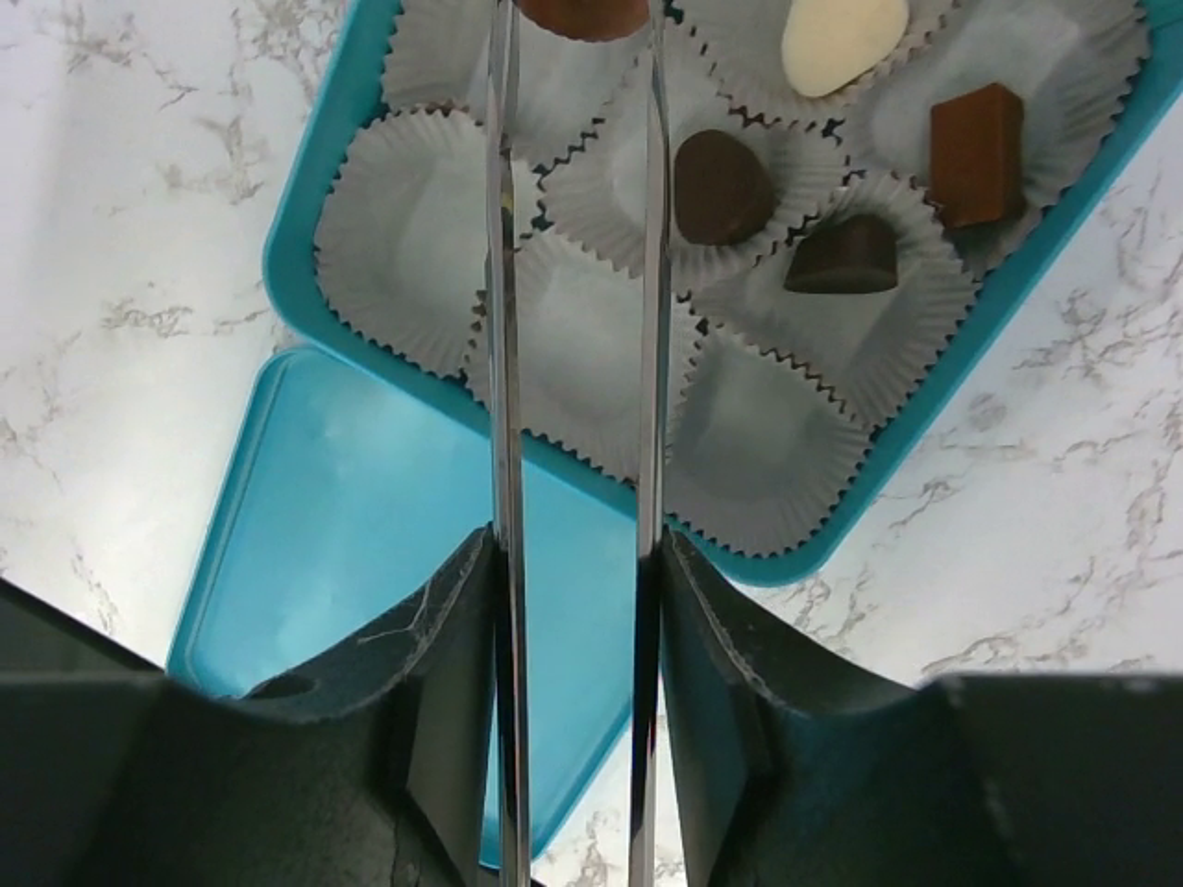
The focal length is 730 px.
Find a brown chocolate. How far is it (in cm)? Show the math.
Position in the image: (975, 170)
Edge pixels: (975, 91), (978, 224)
Apparent size = sqrt((978 - 975)^2 + (224 - 91)^2) = 133 px
Physical size: about 3.6 cm
Distance from the camera = focal length * physical size / apparent size = 730 * 3.6 / 133 = 19.8 cm
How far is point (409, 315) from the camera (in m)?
0.25
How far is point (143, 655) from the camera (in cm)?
32.8
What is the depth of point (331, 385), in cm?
27.4
